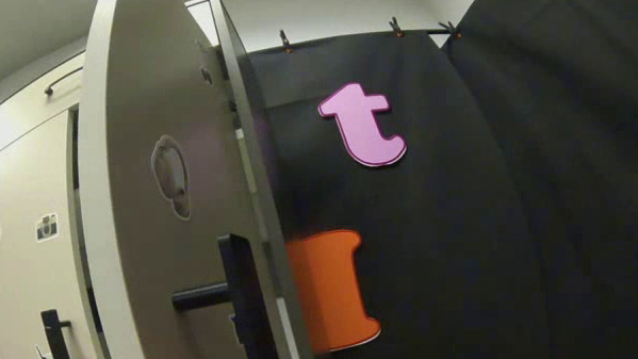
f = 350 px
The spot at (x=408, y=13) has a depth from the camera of 1318 mm.
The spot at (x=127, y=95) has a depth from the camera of 148 mm.
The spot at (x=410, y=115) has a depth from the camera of 940 mm.
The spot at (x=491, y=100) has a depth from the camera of 928 mm.
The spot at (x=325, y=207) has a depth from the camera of 842 mm.
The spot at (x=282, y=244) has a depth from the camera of 342 mm.
